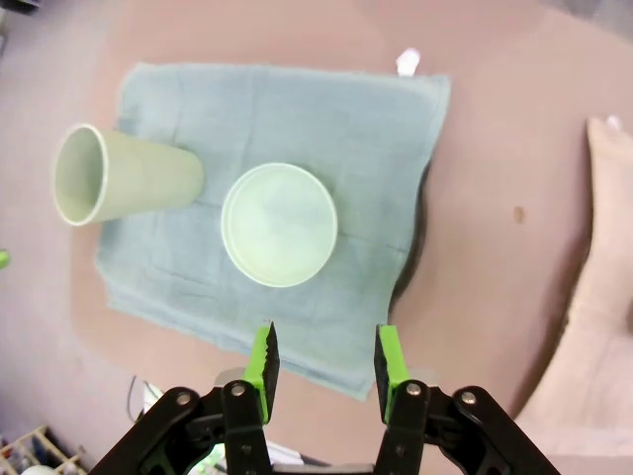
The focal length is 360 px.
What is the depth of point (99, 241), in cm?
43.9
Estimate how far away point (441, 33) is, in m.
0.309
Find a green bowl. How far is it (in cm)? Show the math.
Location: (279, 224)
Opposite edges: (279, 163), (279, 287)
Span in the image = 287 - 163 = 124 px
Real span ≈ 11.4 cm
Depth = focal length × real span / span in the image = 360 × 11.4 / 124 = 33.1 cm
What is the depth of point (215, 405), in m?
0.103
